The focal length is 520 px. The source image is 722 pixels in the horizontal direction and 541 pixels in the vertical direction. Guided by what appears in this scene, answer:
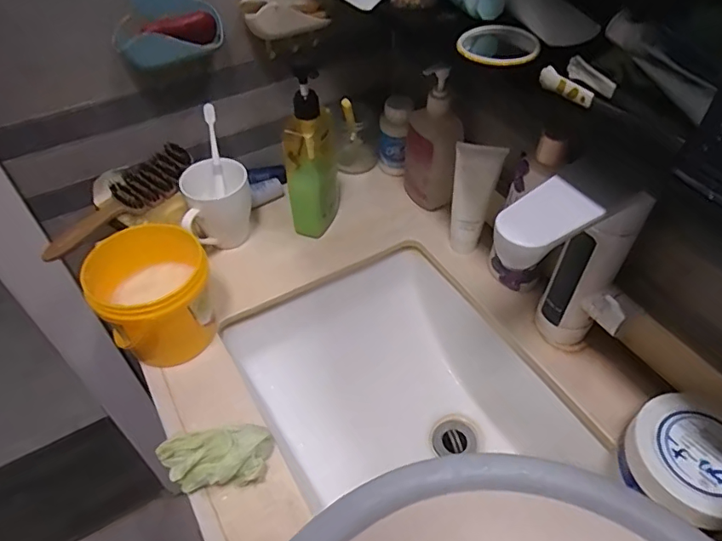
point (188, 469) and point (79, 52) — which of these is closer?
point (188, 469)

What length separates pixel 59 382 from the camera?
1.53 meters

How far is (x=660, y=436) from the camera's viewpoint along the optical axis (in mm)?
467

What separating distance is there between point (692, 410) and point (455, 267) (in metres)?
0.32

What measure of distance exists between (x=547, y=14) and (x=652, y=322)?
1.059 ft

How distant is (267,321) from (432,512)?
317mm

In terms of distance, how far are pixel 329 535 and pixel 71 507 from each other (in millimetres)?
1106

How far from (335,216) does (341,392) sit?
25.2cm

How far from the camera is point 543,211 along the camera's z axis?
1.295 ft

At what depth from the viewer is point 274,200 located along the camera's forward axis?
77.3 centimetres

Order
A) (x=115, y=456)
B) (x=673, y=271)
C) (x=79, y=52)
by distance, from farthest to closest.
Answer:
(x=115, y=456) > (x=79, y=52) > (x=673, y=271)

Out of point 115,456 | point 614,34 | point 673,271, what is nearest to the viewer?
point 614,34

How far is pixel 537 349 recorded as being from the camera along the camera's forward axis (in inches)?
24.59

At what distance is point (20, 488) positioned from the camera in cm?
121.2

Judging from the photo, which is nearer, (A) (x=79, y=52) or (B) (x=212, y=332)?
(B) (x=212, y=332)

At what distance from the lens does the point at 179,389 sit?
0.59 m

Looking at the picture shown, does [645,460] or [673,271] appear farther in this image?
[673,271]

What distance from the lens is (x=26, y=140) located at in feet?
2.02

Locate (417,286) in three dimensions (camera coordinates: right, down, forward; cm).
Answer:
(8.0, 2.2, 72.9)

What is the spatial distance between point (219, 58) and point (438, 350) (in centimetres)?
48.9

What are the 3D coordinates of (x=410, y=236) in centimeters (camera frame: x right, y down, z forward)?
(6.9, -4.7, 70.8)

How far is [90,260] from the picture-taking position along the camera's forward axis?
1.796 feet

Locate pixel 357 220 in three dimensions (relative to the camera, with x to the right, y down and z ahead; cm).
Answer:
(-0.5, -7.0, 72.8)
